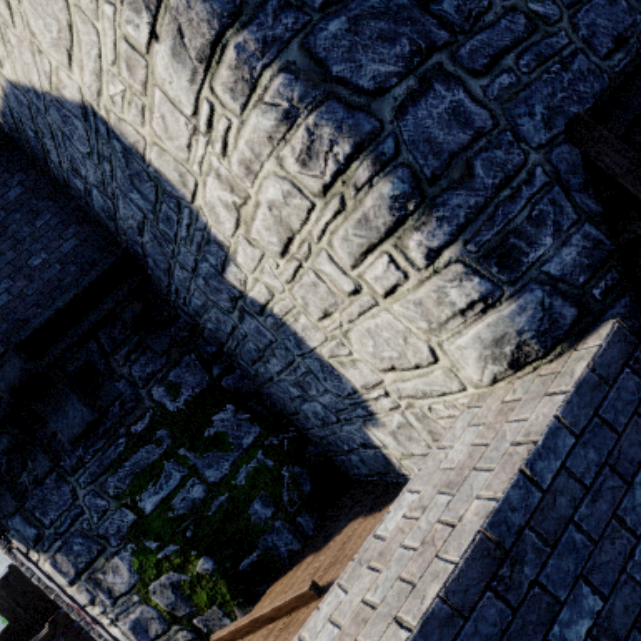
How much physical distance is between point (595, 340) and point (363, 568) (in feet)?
6.21

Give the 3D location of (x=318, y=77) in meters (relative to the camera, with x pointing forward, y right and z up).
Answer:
(3.25, -0.03, 1.43)

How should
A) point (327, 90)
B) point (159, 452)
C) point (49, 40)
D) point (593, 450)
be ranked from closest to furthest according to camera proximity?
point (593, 450)
point (327, 90)
point (49, 40)
point (159, 452)

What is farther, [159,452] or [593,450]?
[159,452]

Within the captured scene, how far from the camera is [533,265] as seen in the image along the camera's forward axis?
133 inches

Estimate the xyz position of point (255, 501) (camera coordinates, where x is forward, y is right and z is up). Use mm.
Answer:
(7120, -909, -2492)

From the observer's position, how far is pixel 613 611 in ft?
8.97

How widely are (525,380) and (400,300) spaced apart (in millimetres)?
932

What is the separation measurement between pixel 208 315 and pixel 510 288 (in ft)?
13.6

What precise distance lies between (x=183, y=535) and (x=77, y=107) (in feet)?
17.3

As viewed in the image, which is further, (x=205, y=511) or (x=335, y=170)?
(x=205, y=511)

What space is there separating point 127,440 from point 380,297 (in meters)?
4.55

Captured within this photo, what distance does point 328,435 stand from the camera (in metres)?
6.93

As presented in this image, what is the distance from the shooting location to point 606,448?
2977mm

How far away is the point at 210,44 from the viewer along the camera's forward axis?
3.28 meters

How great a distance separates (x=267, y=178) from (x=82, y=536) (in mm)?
6220

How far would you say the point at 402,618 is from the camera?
98.3 inches

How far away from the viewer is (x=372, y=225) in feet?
11.3

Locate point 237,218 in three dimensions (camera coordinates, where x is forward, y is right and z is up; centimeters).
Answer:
(434, -69, 82)

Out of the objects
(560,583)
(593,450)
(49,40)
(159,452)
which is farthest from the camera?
(159,452)

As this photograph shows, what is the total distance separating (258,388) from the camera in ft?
24.7

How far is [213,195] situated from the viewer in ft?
14.2

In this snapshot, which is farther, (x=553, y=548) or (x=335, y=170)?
(x=335, y=170)
